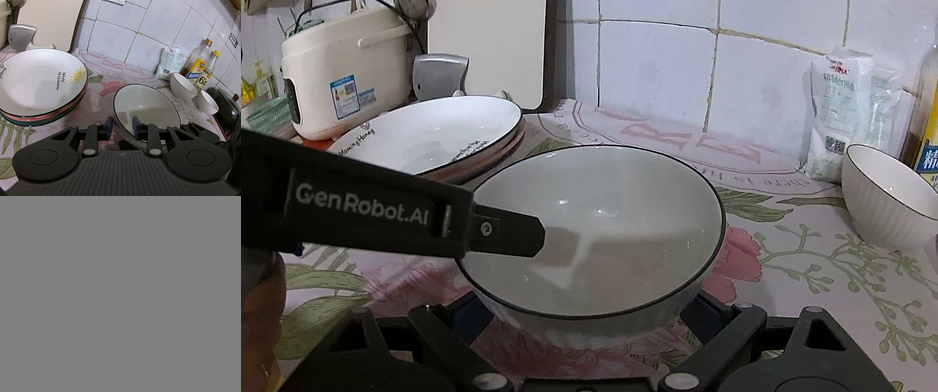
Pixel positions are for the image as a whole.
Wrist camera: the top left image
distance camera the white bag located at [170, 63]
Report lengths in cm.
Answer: 39.6
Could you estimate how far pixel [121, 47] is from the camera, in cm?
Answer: 39.6
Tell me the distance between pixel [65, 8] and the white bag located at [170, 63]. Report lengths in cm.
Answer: 42.4
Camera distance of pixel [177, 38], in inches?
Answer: 14.8
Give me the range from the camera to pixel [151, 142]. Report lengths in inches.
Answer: 2.8
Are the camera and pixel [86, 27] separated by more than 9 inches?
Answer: Yes
